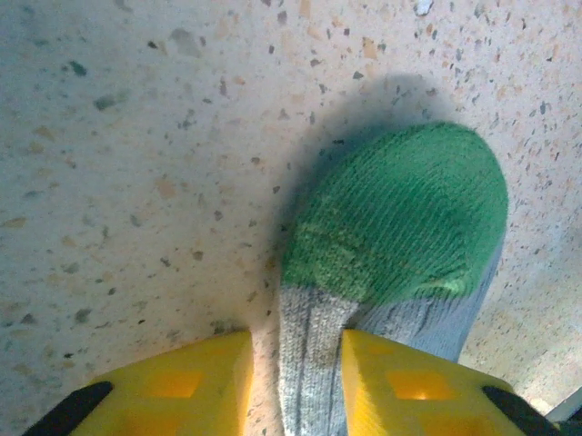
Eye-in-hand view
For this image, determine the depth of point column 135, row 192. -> Estimated at 64 millimetres.
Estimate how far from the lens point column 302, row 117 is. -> Depth: 76 millimetres.
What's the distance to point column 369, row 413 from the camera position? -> Somewhere near 61 millimetres.
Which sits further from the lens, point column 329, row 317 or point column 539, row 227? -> My answer is point column 539, row 227.
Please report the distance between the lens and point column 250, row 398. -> Close to 100 millimetres.
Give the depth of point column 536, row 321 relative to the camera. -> Point column 536, row 321 sits about 201 millimetres away.
